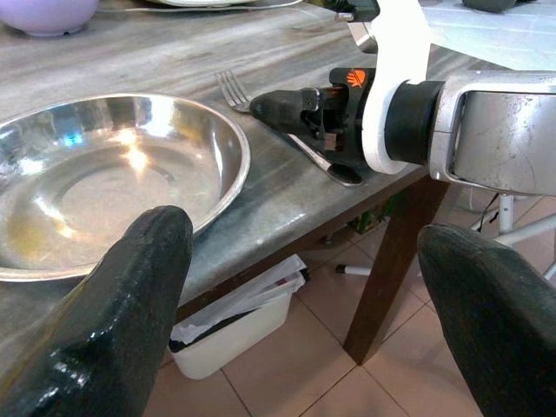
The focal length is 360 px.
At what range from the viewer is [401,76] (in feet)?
0.644

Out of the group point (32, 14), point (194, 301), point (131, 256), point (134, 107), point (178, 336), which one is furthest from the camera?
point (178, 336)

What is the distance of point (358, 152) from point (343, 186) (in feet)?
0.092

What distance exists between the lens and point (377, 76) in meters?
0.196

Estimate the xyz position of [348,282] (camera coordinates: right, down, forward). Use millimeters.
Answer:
(200, 223, 1049)

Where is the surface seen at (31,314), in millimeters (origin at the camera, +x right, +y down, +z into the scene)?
(-113, 49, 159)

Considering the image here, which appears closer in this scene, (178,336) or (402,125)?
(402,125)

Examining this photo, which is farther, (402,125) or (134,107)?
(134,107)

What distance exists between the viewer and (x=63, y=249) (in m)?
0.184

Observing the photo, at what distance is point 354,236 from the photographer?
3.899ft

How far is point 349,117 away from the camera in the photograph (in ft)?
0.691

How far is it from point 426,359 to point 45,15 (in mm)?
1011

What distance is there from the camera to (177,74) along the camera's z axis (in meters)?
0.358

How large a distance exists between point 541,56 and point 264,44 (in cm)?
35.3

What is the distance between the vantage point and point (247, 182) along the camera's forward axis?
233mm

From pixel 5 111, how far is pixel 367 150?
292 millimetres

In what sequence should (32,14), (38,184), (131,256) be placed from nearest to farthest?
1. (131,256)
2. (38,184)
3. (32,14)

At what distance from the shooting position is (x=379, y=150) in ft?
0.659

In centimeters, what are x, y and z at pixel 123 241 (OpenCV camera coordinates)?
(-3.5, 0.7, 7.8)

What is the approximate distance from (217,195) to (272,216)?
3.5 centimetres

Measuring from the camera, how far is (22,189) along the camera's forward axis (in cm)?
20.6

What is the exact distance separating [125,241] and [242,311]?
0.674 m
